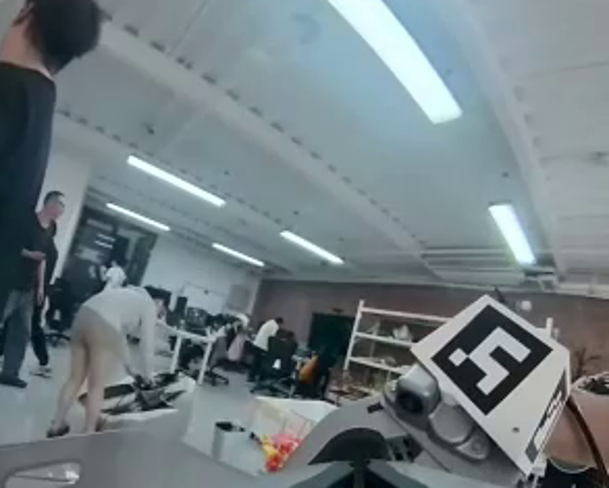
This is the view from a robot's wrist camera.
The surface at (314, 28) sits 1.487 m from the camera.
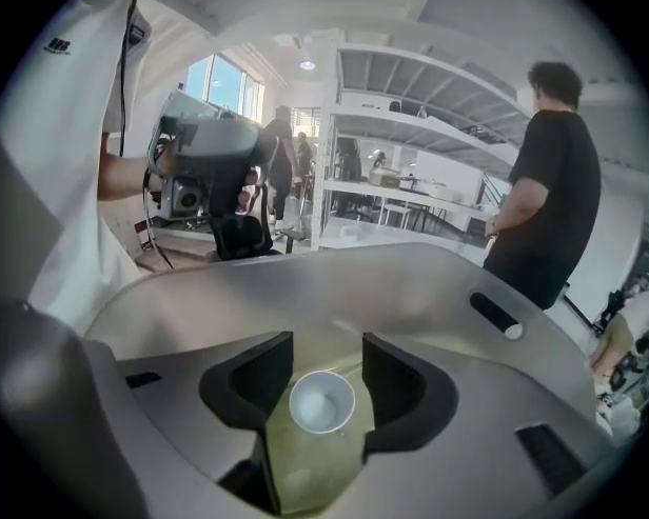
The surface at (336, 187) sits 0.865 m from the camera.
